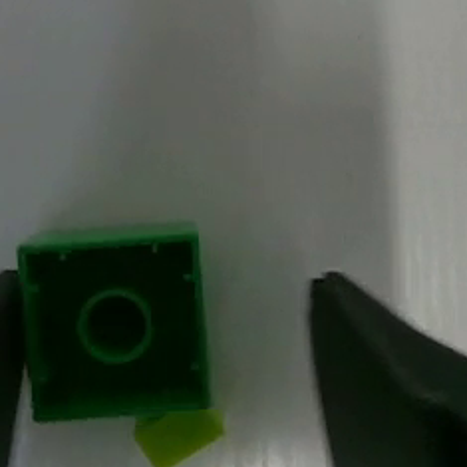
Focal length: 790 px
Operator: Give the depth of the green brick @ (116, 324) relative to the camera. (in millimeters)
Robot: 138 millimeters.
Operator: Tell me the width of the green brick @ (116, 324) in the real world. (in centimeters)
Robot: 3.0 centimeters.
